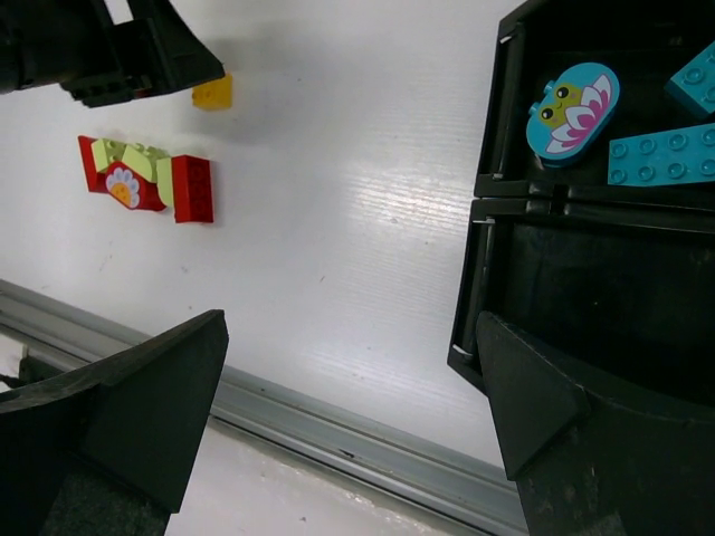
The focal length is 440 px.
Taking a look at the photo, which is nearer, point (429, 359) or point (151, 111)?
point (429, 359)

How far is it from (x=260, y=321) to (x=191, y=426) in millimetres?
302

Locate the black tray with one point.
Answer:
(487, 190)

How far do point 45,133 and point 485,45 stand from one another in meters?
0.534

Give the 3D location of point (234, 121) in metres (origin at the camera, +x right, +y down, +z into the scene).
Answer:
(-0.128, -0.138, 0.420)

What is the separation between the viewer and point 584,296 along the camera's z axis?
303 mm

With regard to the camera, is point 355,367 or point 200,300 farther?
point 200,300

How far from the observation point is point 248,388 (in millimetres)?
432

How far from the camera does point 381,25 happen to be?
1.170ft

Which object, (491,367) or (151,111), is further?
(151,111)

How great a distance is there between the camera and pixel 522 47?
10.82 inches

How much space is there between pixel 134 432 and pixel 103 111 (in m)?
0.521

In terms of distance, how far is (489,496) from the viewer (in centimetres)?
34.7

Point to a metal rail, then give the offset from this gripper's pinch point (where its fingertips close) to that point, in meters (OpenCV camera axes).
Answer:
(335, 430), offset (-0.023, 0.132, 0.249)

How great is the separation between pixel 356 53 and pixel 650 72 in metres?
0.217

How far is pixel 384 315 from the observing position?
36.6cm

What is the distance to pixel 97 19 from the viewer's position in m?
0.286

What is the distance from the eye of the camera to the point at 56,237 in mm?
540

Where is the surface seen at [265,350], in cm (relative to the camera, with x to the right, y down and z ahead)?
(-9.7, 8.1, 41.8)
